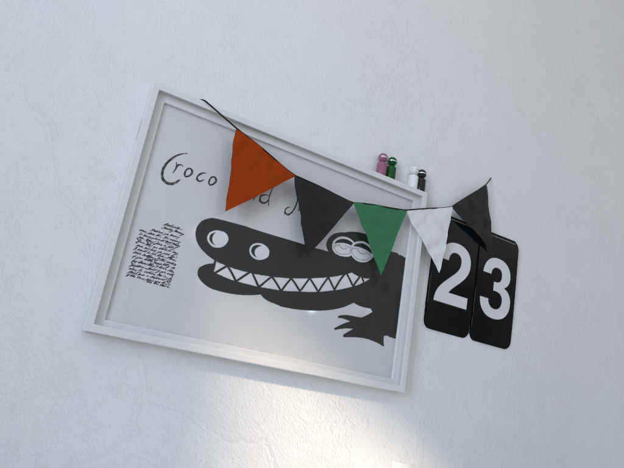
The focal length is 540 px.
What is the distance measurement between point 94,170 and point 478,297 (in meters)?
0.98

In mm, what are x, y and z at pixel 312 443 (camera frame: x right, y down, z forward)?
(2, 429, 1128)

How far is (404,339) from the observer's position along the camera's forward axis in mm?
1260

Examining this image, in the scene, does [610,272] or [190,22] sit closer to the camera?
[190,22]

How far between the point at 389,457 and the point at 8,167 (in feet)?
3.19

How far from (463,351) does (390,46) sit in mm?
815

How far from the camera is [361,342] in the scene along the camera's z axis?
1.20m

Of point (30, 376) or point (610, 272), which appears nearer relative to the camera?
point (30, 376)

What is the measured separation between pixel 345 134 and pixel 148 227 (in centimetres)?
54

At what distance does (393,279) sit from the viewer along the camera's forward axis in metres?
1.27

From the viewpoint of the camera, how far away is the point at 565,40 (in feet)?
6.01

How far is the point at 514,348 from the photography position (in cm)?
147

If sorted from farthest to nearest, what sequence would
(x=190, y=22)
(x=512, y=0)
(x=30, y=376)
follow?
(x=512, y=0)
(x=190, y=22)
(x=30, y=376)

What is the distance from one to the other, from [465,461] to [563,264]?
68 cm

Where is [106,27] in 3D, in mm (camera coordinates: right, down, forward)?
(-402, -413, 1058)

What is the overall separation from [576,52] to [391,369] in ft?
4.38

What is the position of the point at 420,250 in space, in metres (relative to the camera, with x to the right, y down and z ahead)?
(0.27, 0.03, 1.32)

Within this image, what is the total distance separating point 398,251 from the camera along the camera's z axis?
1.29 meters

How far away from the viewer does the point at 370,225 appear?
4.09 ft

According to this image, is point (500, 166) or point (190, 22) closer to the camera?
point (190, 22)

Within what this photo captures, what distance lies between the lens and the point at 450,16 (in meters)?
1.56

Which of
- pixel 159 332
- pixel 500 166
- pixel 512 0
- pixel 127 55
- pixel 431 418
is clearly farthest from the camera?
pixel 512 0

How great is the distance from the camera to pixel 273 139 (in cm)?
117
